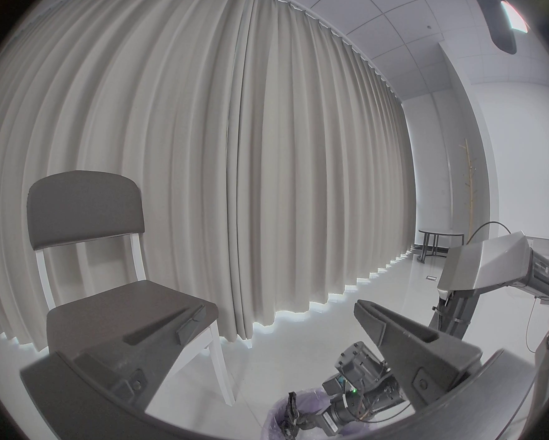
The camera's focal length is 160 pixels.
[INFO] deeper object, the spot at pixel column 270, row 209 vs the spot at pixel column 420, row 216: The spot at pixel column 420, row 216
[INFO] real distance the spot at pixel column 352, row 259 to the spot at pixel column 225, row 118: 127 cm
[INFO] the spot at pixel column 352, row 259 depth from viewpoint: 120 cm
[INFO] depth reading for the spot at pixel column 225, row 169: 65 cm
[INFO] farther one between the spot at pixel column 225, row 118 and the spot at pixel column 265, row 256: The spot at pixel column 265, row 256
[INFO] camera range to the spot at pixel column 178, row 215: 59 cm
